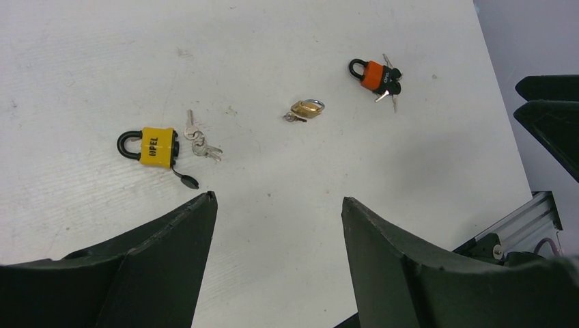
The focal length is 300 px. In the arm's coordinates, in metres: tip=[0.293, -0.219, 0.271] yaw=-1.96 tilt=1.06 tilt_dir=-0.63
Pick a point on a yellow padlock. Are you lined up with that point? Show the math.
Yellow padlock: at (156, 146)
Where the gripper would land, going straight down: (207, 202)
Offset right in the image ≈ -0.066 m
Offset up in the image ≈ 0.064 m
Image right, in the arm's axes = (cos(yaw), sin(yaw)) = (cos(-1.96), sin(-1.96)) = (-0.379, -0.925)
Image up, in the arm's axes = (-sin(yaw), cos(yaw)) = (0.925, -0.379)
Move = offset right · image right + offset up · image up = -0.066 · (-0.379, -0.925) + 0.064 · (0.925, -0.379) = (0.084, 0.037) m
Target = tip + move = (0.293, -0.219) + (0.084, 0.037) = (0.377, -0.182) m
Distance to move = √(0.084² + 0.037²) = 0.092 m
Lined up (within 0.02 m)? 0.092 ≥ 0.02, so no
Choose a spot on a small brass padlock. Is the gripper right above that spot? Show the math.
Small brass padlock: at (307, 110)
Where the gripper would land, going straight down: (207, 202)
Offset right in the image ≈ 0.127 m
Offset up in the image ≈ 0.132 m
Image right, in the arm's axes = (cos(yaw), sin(yaw)) = (cos(-1.96), sin(-1.96)) = (-0.379, -0.925)
Image up, in the arm's axes = (-sin(yaw), cos(yaw)) = (0.925, -0.379)
Move = offset right · image right + offset up · image up = 0.127 · (-0.379, -0.925) + 0.132 · (0.925, -0.379) = (0.074, -0.168) m
Target = tip + move = (0.293, -0.219) + (0.074, -0.168) = (0.367, -0.387) m
Distance to move = √(0.074² + (-0.168)²) = 0.184 m
Lined up (within 0.02 m)? 0.184 ≥ 0.02, so no
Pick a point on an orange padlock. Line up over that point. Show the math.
Orange padlock: at (375, 76)
Where the gripper would land, going straight down: (207, 202)
Offset right in the image ≈ 0.255 m
Offset up in the image ≈ 0.209 m
Image right, in the arm's axes = (cos(yaw), sin(yaw)) = (cos(-1.96), sin(-1.96)) = (-0.379, -0.925)
Image up, in the arm's axes = (-sin(yaw), cos(yaw)) = (0.925, -0.379)
Move = offset right · image right + offset up · image up = 0.255 · (-0.379, -0.925) + 0.209 · (0.925, -0.379) = (0.097, -0.315) m
Target = tip + move = (0.293, -0.219) + (0.097, -0.315) = (0.390, -0.534) m
Distance to move = √(0.097² + (-0.315)²) = 0.330 m
Lined up to begin with (within 0.02 m)? 0.330 ≥ 0.02, so no
